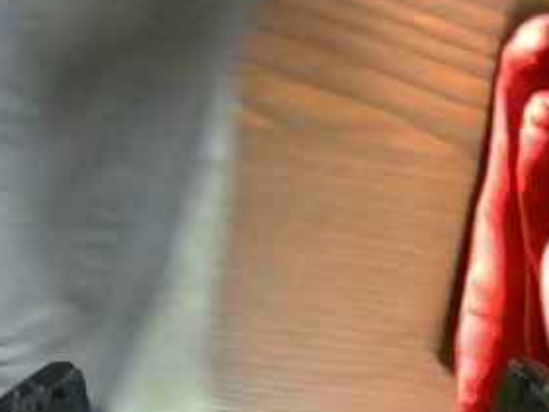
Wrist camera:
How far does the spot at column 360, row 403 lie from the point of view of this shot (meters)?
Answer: Close to 0.270 m.
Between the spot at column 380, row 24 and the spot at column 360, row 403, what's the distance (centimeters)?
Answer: About 16.2 cm, straight-line.
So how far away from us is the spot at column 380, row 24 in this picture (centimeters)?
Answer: I'd say 27.1 cm.
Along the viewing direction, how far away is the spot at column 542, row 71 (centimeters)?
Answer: Approximately 28.3 cm.
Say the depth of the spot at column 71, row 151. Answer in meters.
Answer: The camera is 0.180 m from the spot at column 71, row 151.
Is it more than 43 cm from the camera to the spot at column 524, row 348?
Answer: no
